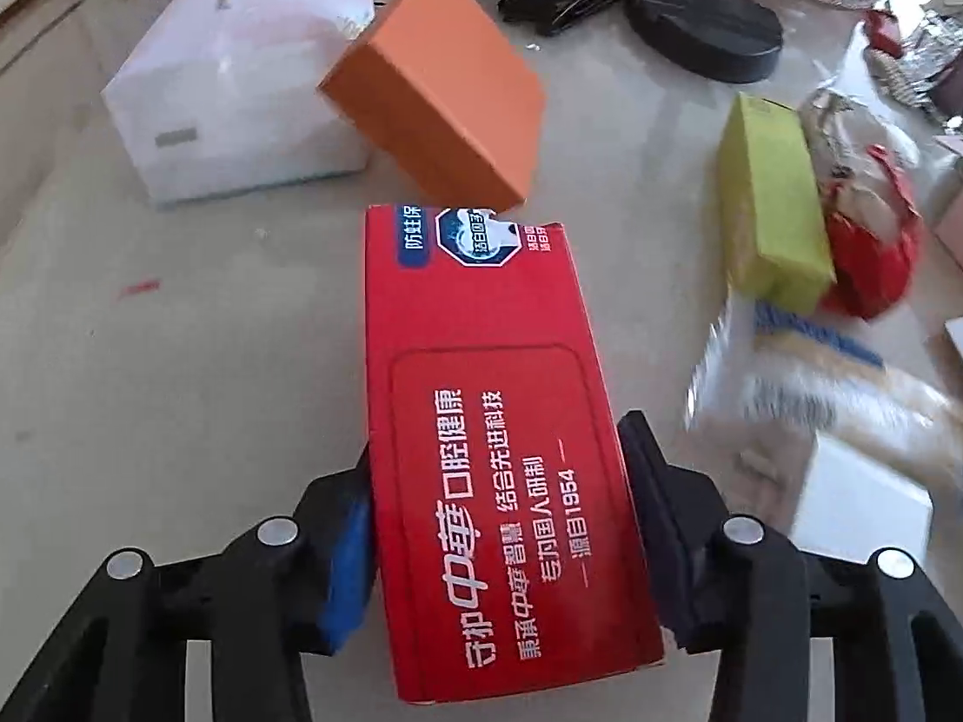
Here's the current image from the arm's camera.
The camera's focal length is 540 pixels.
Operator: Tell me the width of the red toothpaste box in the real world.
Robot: 45 mm.
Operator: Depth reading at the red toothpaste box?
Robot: 84 mm.
